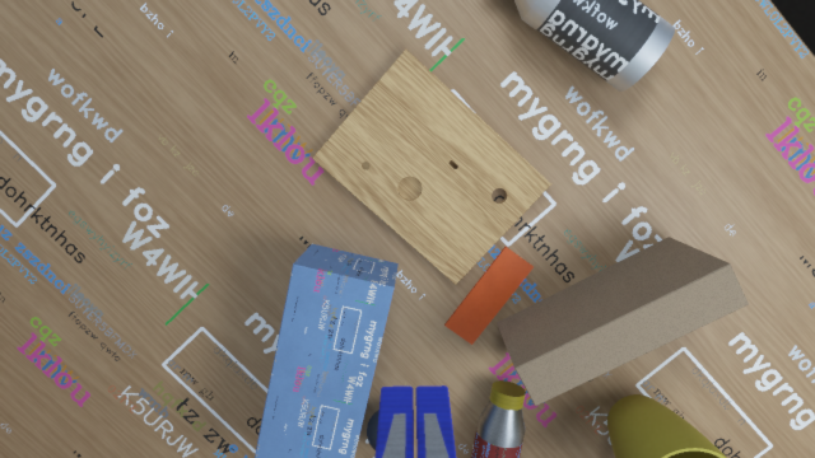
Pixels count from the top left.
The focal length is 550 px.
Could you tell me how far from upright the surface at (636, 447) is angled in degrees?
3°.

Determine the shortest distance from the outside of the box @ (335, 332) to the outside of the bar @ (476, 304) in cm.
5 cm.

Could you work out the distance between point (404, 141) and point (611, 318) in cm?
22 cm.

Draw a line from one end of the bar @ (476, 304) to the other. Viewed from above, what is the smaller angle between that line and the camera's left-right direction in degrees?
54°.

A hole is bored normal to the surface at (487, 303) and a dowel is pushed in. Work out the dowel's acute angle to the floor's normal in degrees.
0°.

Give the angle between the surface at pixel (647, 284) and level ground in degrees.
90°.

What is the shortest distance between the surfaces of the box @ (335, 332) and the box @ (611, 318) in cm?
10 cm.

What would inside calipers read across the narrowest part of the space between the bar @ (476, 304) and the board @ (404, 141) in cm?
1 cm.

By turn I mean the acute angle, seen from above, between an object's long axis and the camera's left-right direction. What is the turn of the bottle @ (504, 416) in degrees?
81°.

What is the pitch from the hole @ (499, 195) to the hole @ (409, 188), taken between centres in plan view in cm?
8 cm.

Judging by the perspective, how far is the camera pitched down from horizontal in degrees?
80°.

